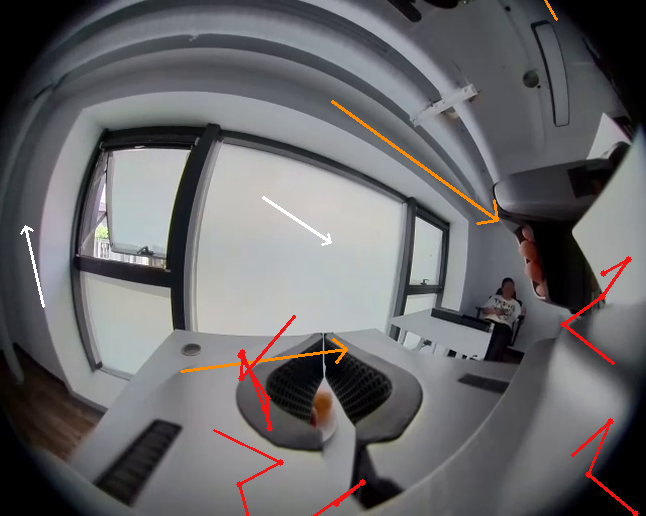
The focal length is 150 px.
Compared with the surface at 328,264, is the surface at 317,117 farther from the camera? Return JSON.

{"value": false}

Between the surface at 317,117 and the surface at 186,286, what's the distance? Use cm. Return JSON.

{"value_cm": 105.5}

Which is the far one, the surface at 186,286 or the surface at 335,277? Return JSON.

{"value": "surface at 335,277"}

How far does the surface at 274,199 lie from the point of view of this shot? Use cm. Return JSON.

{"value_cm": 84.6}

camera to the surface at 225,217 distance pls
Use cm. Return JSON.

{"value_cm": 74.1}

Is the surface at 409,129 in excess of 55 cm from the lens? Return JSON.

{"value": true}

